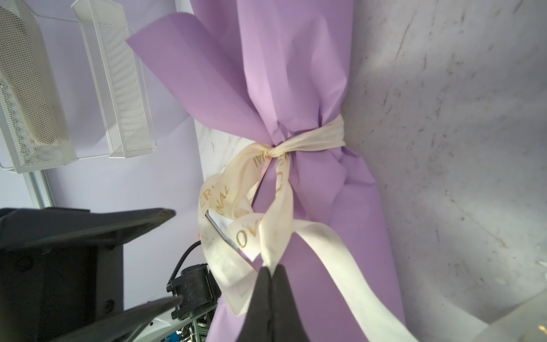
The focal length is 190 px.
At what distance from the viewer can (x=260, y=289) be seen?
76 mm

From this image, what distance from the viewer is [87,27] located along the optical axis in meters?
0.48

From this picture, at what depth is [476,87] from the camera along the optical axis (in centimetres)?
9.3

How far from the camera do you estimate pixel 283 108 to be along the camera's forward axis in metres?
0.11

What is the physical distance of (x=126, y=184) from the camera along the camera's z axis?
59.1 centimetres

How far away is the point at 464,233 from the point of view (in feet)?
0.35

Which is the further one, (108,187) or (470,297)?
(108,187)

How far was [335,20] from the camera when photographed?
102 mm

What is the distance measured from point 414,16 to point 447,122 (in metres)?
0.06

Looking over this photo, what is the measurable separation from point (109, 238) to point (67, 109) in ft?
1.87

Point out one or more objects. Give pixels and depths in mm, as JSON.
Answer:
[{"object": "cream lettered ribbon", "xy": [313, 139], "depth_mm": 122}]

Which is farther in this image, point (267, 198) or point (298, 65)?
point (267, 198)

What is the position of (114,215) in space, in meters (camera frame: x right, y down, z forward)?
(-0.091, 0.027, 0.113)

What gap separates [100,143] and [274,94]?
65.0 cm

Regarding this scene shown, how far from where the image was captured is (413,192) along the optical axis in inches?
4.90

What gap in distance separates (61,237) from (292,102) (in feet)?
0.48

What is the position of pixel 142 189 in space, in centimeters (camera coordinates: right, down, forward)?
(-40.9, 7.3, 61.6)

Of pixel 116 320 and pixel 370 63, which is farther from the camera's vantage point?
pixel 370 63
